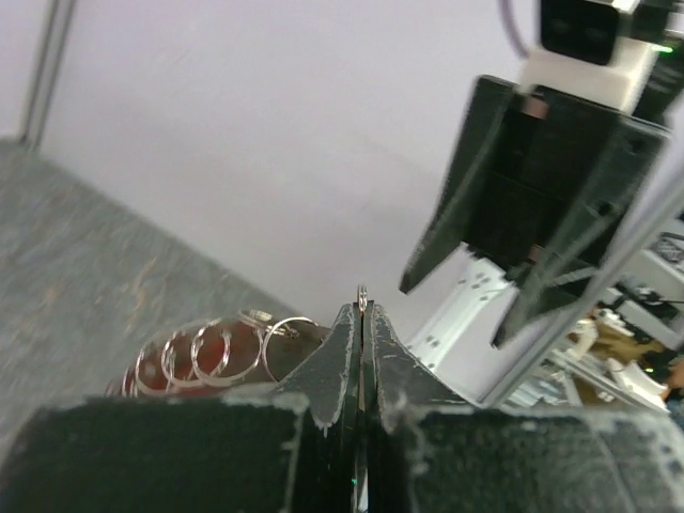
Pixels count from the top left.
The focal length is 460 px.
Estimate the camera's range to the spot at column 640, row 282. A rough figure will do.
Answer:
0.86 m
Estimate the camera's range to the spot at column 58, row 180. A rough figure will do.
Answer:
0.83 m
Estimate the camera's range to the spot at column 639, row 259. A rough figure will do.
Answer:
0.84 m
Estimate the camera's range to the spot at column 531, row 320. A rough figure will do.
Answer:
0.22 m
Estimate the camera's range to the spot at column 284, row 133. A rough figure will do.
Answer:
0.80 m
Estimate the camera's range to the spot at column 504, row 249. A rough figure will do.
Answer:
0.27 m
